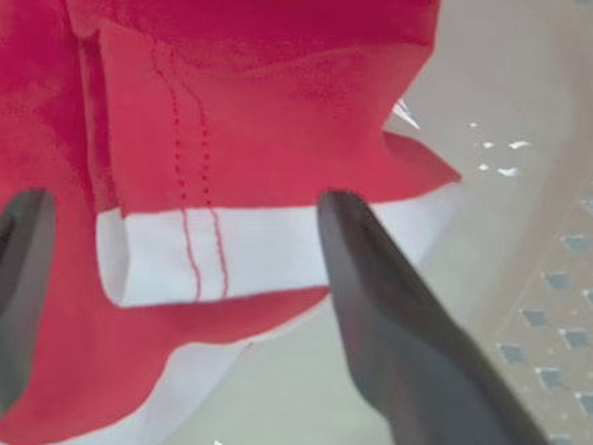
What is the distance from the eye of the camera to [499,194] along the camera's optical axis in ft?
0.693

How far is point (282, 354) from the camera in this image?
0.221 m

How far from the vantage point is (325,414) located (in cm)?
21.8

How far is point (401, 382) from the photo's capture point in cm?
8.2

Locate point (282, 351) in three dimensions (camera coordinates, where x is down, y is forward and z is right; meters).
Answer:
(0.041, 0.221, -0.005)

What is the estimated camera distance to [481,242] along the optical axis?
21.2 cm

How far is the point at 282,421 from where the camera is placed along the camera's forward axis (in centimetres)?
22.1

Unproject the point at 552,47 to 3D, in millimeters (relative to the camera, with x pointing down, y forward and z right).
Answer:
(-52, 202, 75)

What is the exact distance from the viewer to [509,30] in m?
0.206

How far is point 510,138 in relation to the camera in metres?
0.210

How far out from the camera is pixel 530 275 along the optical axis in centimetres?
19.5
